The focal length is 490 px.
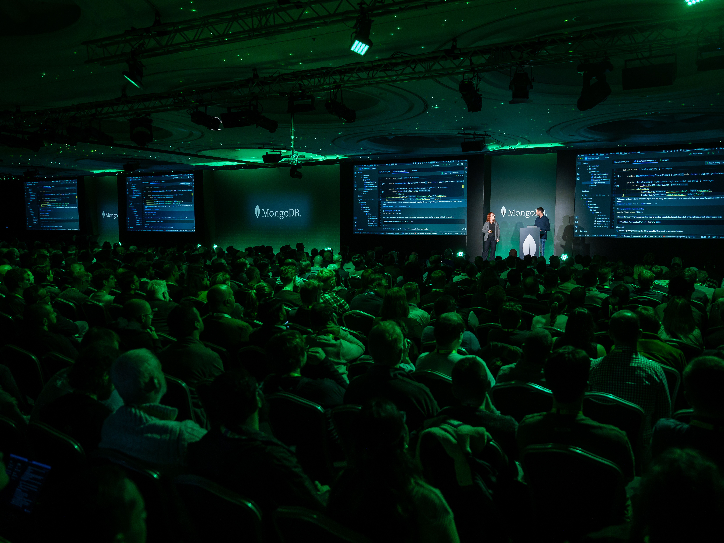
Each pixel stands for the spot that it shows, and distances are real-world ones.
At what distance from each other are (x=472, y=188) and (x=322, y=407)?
11.4 m

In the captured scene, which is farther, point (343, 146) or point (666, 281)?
point (343, 146)

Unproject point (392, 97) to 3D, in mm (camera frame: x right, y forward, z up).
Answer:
(514, 8221, 2933)

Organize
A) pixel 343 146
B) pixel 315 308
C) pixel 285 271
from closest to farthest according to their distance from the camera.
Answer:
pixel 315 308 → pixel 285 271 → pixel 343 146

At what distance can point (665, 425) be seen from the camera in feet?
6.67

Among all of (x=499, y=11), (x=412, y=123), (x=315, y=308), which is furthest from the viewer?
(x=412, y=123)

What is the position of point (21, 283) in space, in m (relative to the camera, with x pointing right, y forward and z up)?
(-4.01, 5.91, -0.15)

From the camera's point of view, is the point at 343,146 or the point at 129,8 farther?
the point at 343,146

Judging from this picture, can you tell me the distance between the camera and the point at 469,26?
5339 millimetres

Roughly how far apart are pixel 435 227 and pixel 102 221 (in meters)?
15.2

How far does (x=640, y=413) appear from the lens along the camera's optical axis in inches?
93.6

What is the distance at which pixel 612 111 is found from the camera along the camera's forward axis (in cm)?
857

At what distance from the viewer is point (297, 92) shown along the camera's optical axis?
24.2ft

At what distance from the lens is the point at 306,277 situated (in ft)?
25.1

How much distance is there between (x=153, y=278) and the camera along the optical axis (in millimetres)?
7630

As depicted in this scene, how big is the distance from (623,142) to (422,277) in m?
6.46

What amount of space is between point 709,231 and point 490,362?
398 inches

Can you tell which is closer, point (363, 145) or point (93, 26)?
point (93, 26)

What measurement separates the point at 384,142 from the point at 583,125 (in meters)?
5.16

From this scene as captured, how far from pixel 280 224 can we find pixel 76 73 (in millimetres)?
10680

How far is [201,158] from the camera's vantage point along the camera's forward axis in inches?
626

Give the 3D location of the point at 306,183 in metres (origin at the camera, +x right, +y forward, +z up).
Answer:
(-1.94, 17.22, 3.08)

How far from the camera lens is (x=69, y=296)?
5.87 metres
